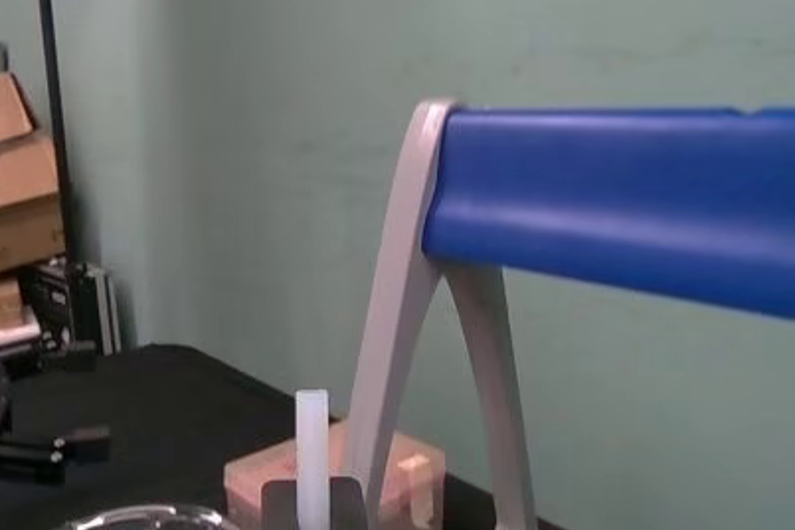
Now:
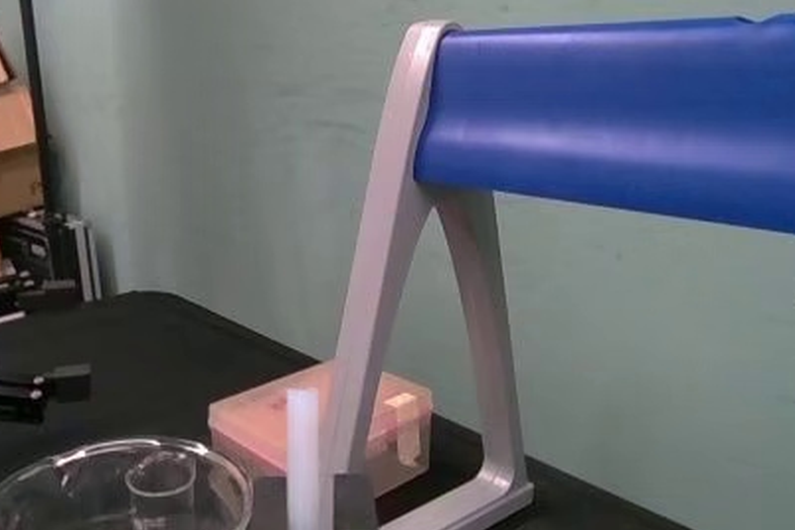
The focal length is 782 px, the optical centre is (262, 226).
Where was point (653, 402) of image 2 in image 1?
[671, 461]
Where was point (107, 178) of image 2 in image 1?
[128, 228]
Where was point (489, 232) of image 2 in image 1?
[497, 297]
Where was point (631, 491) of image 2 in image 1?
out of view
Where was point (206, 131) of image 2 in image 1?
[225, 183]
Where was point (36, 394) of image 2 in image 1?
[56, 457]
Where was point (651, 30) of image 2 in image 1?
[644, 118]
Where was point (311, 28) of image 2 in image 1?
[327, 85]
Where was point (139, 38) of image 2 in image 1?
[160, 92]
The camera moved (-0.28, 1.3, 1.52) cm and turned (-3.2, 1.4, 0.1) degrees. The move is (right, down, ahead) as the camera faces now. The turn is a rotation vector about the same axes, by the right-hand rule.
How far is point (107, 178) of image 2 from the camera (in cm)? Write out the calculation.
Match in image 1: (128, 228)
Lens distortion: small
Without the rotation = (128, 228) rotated by (3.2, -1.4, -0.1) degrees = (108, 184)
Parallax in y = 184 − 178 = 6 px, too small to triangulate
Depth ≈ 168.6 cm
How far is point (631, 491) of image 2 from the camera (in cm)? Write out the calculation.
Match in image 1: out of view, so can't triangulate
Depth ≈ 75.1 cm
